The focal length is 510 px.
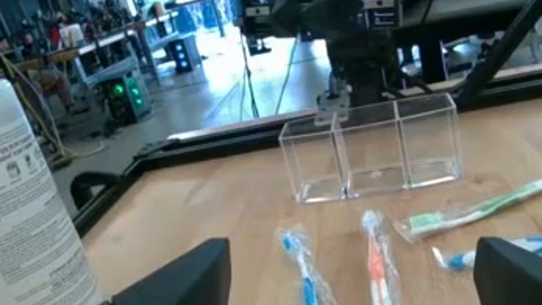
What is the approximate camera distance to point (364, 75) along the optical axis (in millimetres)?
706

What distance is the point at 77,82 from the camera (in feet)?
16.50

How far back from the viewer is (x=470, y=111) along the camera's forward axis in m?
0.69

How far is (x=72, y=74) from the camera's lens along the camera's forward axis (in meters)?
4.97

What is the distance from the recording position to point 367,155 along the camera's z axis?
24.25 inches

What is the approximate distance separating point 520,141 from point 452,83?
0.26 metres

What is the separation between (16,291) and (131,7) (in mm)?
5304

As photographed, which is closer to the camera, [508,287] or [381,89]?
[508,287]

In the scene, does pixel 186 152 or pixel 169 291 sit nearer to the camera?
pixel 169 291

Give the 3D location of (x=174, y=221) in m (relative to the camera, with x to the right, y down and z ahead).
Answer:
(-0.112, 0.081, 0.598)

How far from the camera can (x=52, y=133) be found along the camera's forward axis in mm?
4586

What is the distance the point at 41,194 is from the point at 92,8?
4.99 metres

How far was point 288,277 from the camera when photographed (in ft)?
1.40

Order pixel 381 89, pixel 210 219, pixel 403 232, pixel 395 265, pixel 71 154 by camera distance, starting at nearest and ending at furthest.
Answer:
1. pixel 395 265
2. pixel 403 232
3. pixel 210 219
4. pixel 381 89
5. pixel 71 154

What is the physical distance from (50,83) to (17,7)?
2.374 feet

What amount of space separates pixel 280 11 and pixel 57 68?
188.34 inches

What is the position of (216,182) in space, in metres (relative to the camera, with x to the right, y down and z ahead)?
(-0.072, 0.040, 0.686)

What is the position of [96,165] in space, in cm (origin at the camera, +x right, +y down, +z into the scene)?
(-128.7, 9.4, 382.5)

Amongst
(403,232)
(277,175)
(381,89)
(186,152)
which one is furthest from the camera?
(186,152)

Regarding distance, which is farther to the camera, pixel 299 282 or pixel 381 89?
pixel 381 89

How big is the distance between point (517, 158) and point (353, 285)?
0.837 ft

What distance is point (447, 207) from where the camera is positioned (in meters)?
0.47

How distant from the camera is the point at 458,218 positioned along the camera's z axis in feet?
1.44
